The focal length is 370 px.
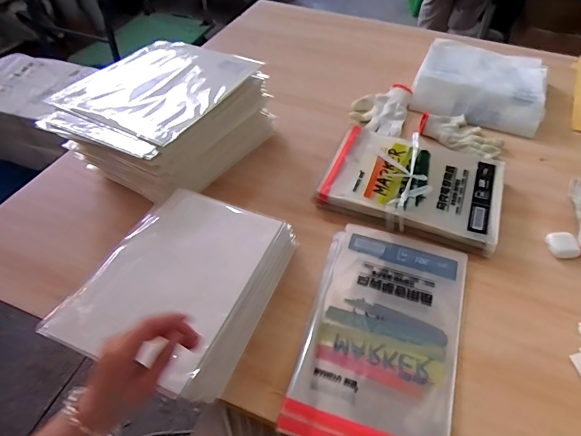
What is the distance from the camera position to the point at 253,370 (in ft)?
1.714

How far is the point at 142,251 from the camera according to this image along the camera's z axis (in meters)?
0.568

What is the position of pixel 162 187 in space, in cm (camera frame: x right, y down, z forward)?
(-21.6, -5.3, 65.4)

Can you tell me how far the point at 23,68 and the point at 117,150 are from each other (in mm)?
1325

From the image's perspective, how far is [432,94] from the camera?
33.51 inches

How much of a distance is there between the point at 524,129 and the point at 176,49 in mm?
811

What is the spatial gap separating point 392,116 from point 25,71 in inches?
62.38

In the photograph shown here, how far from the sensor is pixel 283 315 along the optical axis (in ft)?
1.900

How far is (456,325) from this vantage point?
0.534m

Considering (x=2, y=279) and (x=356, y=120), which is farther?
(x=356, y=120)

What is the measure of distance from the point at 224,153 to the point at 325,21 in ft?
2.581

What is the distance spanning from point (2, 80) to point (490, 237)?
1931 millimetres

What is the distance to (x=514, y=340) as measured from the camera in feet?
1.707

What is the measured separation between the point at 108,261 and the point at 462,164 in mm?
659

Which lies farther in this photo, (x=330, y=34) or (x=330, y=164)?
(x=330, y=34)

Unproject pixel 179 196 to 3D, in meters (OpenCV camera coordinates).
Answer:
(-0.178, -0.034, 0.615)

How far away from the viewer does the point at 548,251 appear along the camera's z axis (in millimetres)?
603

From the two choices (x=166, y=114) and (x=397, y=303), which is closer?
(x=397, y=303)

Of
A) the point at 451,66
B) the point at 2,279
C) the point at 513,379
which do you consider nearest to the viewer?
the point at 513,379

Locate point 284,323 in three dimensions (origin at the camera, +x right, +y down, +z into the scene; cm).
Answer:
(-0.8, 16.3, 57.1)

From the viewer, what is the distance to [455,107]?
83.6 cm

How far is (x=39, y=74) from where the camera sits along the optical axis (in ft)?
5.483

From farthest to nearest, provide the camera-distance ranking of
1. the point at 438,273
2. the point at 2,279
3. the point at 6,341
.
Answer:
the point at 6,341 > the point at 2,279 > the point at 438,273
